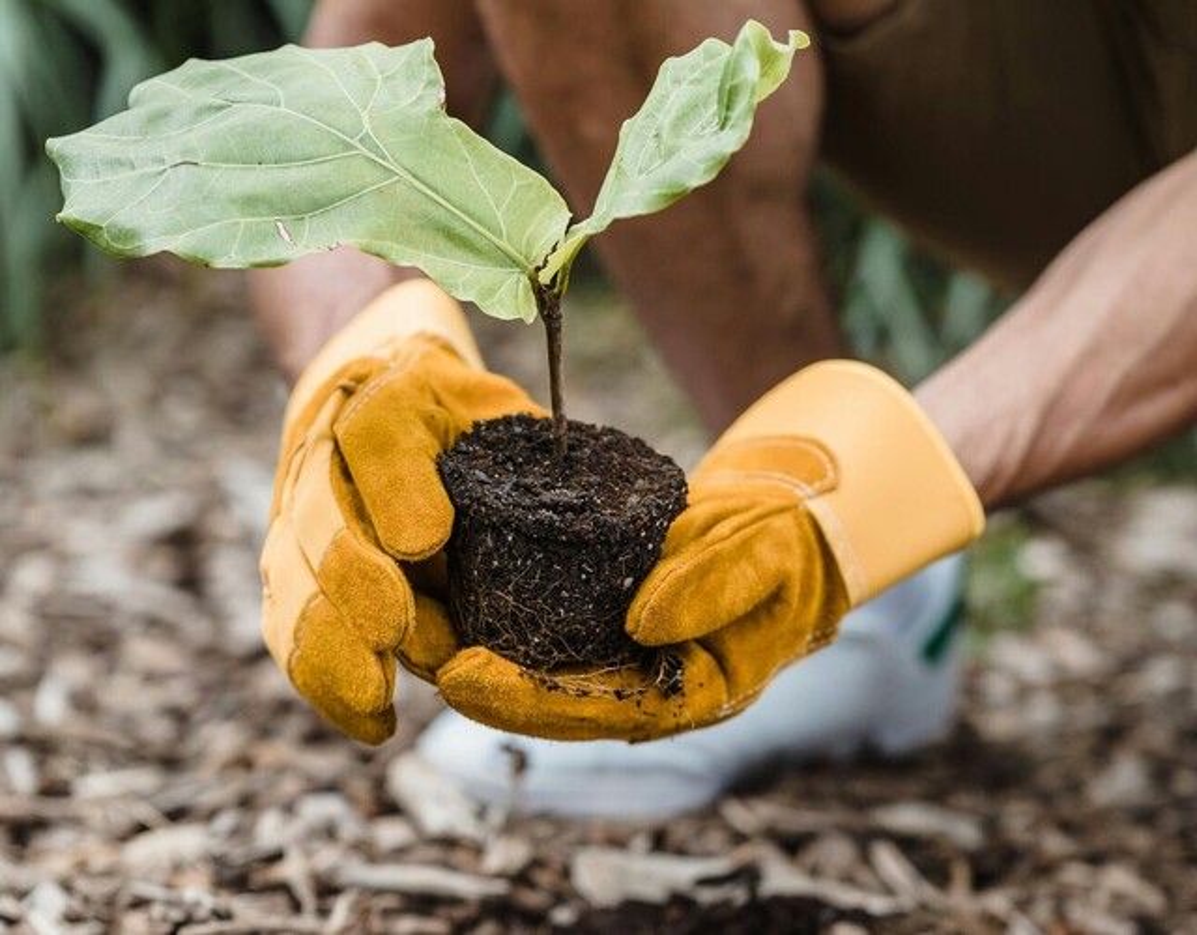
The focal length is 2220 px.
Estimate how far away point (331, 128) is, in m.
0.918
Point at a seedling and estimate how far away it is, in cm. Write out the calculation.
Position in the image: (429, 217)
Endpoints: (159, 77), (681, 475)
Apparent span = √((681 - 159)² + (475 - 77)²) = 656 px
Real span ≈ 26.9 cm
Distance = focal length × real span / apparent span = 2220 × 26.9 / 656 = 91.0 cm
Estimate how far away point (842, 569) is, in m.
0.984
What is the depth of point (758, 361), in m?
1.320
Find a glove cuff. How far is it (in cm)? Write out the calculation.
Position in the image: (872, 472)
Endpoints: (797, 373), (936, 558)
Apparent span = √((936 - 797)² + (558 - 373)²) = 231 px
Real span ≈ 10.5 cm
Distance = focal length × real span / apparent span = 2220 × 10.5 / 231 = 100.9 cm
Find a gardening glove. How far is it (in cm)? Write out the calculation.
Position in the image: (756, 560)
Endpoints: (520, 732), (932, 425)
Apparent span = √((932 - 520)² + (732 - 425)²) = 514 px
Real span ≈ 22.6 cm
Distance = focal length × real span / apparent span = 2220 × 22.6 / 514 = 97.6 cm
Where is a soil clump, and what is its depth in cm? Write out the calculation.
Position in the image: (554, 539)
Endpoints: (539, 670), (571, 421)
Apparent span = √((571 - 539)² + (670 - 421)²) = 251 px
Real span ≈ 10.4 cm
Distance = focal length × real span / apparent span = 2220 × 10.4 / 251 = 92.0 cm
